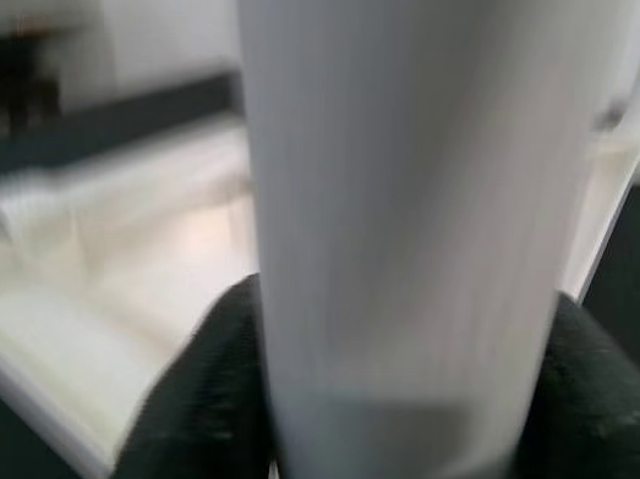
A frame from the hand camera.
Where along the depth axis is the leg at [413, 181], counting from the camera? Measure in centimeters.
5.1

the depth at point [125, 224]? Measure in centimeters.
34.1

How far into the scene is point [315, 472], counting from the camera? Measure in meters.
0.062

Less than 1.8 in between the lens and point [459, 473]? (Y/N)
N

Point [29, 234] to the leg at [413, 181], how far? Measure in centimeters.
32.1

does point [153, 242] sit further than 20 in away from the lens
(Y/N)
N

